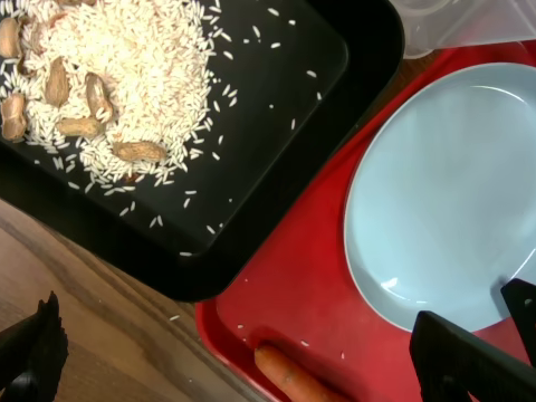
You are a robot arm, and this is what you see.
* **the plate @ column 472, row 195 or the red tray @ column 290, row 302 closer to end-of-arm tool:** The red tray
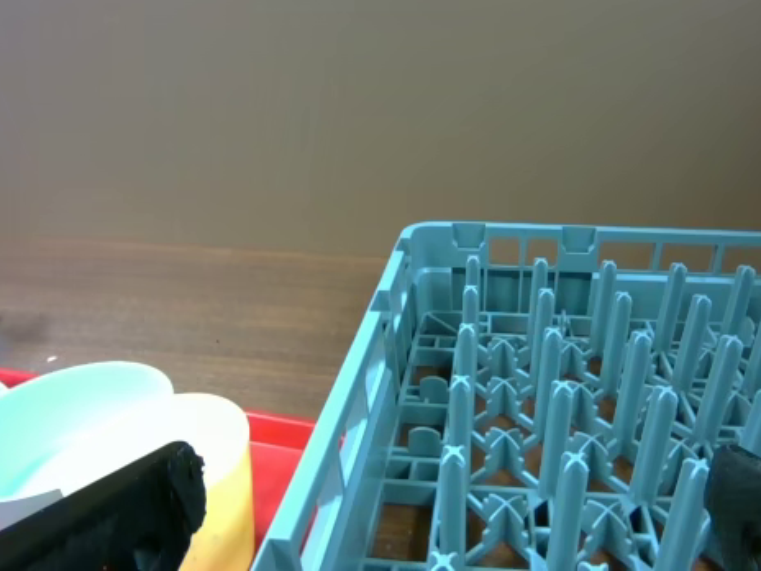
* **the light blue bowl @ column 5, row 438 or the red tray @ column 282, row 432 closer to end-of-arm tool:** The red tray
